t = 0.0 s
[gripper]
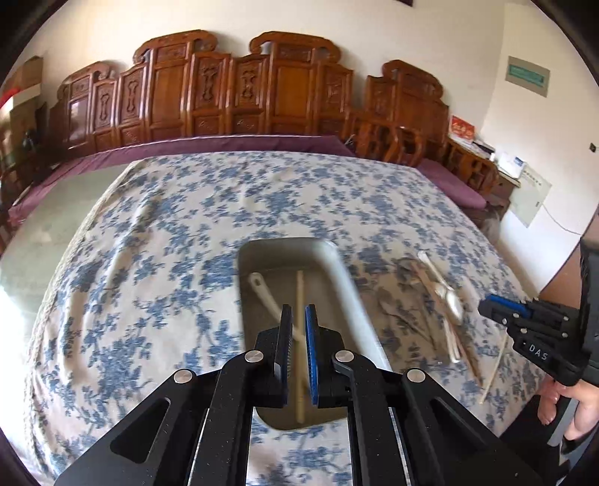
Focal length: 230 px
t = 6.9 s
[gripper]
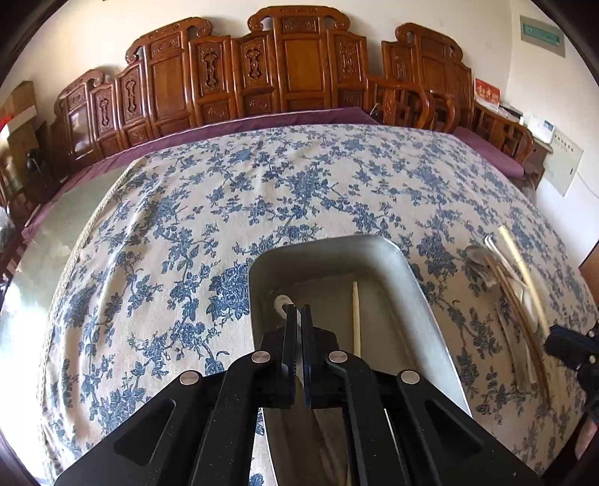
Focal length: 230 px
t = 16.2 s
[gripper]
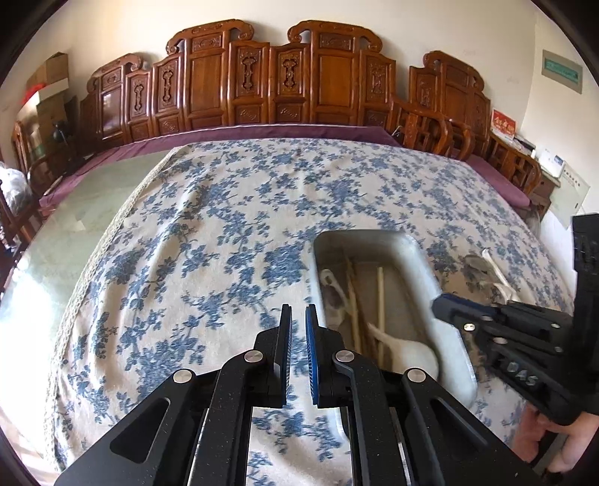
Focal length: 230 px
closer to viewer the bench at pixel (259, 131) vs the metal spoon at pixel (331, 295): the metal spoon
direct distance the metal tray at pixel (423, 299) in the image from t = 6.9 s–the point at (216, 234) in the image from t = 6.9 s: 23.5 centimeters
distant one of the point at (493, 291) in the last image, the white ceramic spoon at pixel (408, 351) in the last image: the point at (493, 291) in the last image
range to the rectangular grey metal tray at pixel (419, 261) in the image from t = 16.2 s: 22.9 centimeters
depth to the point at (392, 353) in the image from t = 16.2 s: 18.8 centimeters
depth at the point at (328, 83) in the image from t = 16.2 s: 97.6 centimeters
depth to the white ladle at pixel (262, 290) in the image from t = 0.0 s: 27.2 centimeters
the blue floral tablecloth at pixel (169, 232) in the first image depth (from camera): 33.9 centimeters
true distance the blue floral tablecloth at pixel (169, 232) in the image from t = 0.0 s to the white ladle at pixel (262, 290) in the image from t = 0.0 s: 20.2 centimeters
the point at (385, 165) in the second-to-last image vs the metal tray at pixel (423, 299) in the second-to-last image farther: the point at (385, 165) in the second-to-last image
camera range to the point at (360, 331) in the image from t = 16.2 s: 21.9 centimeters
